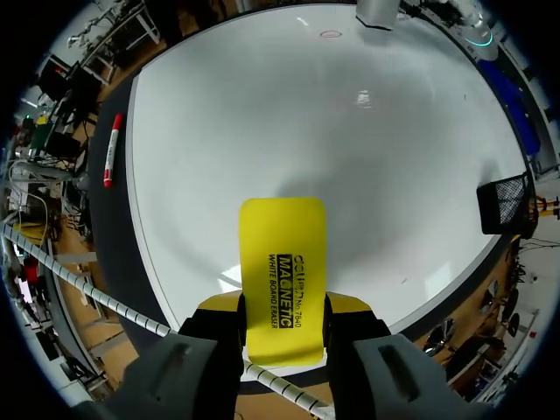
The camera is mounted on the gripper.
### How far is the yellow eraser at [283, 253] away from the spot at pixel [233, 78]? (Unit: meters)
roughly 0.228m

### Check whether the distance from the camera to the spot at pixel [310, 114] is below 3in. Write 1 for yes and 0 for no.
0

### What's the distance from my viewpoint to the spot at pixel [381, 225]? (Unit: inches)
roughly 6.5in

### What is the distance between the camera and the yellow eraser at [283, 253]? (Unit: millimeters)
roughly 95mm

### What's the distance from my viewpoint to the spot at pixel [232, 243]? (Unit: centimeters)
roughly 17.2cm

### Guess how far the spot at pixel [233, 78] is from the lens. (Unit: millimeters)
roughly 186mm

